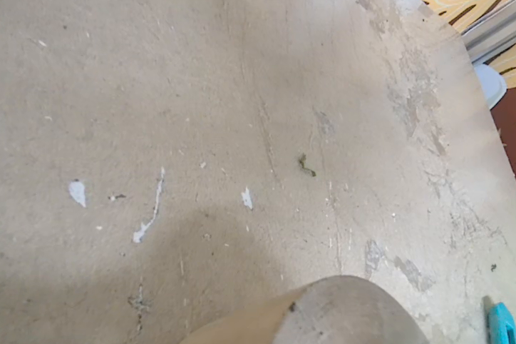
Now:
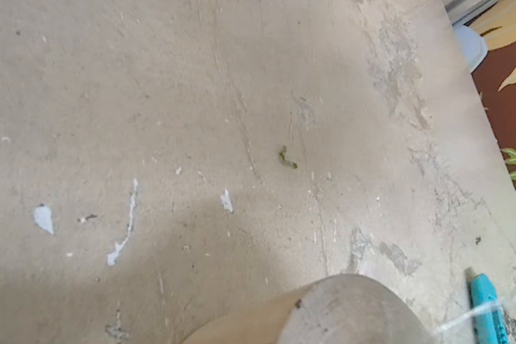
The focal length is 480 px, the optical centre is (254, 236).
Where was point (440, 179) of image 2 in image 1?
[456, 204]
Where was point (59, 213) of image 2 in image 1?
[92, 189]
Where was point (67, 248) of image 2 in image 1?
[97, 222]
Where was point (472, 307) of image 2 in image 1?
[488, 332]
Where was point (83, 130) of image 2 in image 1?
[117, 118]
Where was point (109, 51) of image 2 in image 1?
[145, 51]
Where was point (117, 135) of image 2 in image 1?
[149, 127]
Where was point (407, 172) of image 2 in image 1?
[423, 193]
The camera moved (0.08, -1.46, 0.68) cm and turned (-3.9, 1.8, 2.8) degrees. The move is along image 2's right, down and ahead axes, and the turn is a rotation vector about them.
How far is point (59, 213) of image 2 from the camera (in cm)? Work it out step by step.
Match in image 1: (92, 189)
Lens distortion: small
With the camera's turn undone = (92, 189) rotated by (3.9, -1.8, -2.8) degrees = (71, 164)
Disparity in y = 164 - 213 = -49 px
Pixels from centre = 164 - 236 = -72 px
Depth = (focal length · move down - pixels from centre · move ahead) / disparity = (480 · (-1.46) - (-72) · 0.68) / (-49) = (-700.8 - (-48.96)) / (-49) = -651.84 / (-49) = 13.3 cm
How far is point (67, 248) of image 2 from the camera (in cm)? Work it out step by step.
Match in image 1: (97, 222)
Lens distortion: small
With the camera's turn undone = (97, 222) rotated by (3.9, -1.8, -2.8) degrees = (78, 197)
Disparity in y = 197 - 248 = -51 px
Pixels from centre = 197 - 236 = -39 px
Depth = (focal length · move down - pixels from centre · move ahead) / disparity = (480 · (-1.46) - (-39) · 0.68) / (-51) = (-700.8 - (-26.52)) / (-51) = -674.28 / (-51) = 13.2 cm
